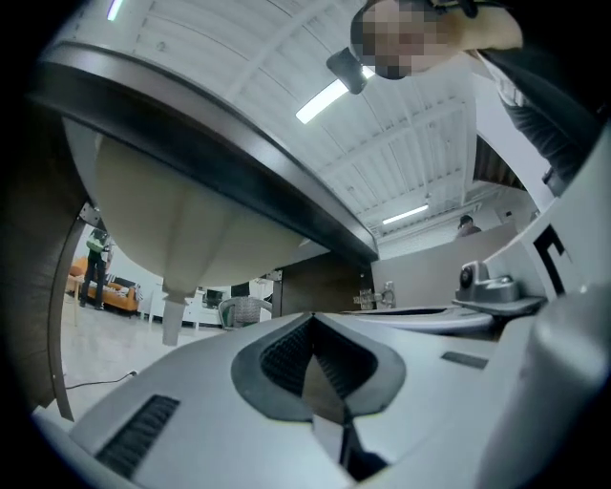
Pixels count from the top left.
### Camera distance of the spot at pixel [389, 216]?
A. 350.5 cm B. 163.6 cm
A

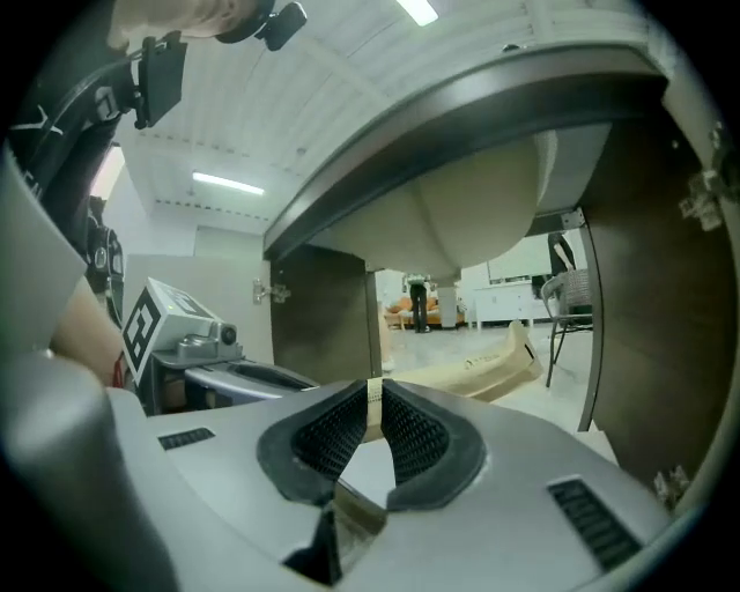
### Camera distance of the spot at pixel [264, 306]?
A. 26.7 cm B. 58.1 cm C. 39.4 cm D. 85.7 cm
C

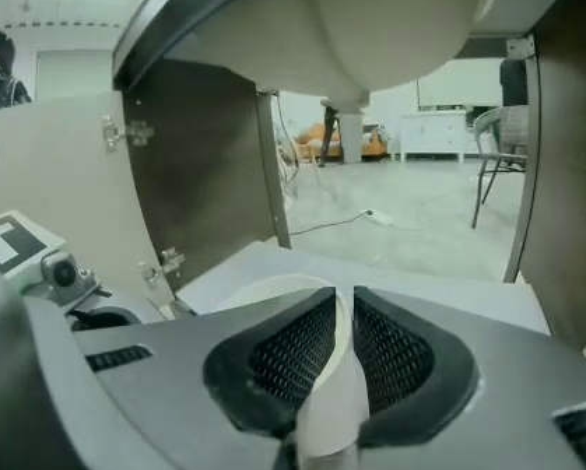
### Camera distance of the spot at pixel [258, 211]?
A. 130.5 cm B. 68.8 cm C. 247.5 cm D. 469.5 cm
B

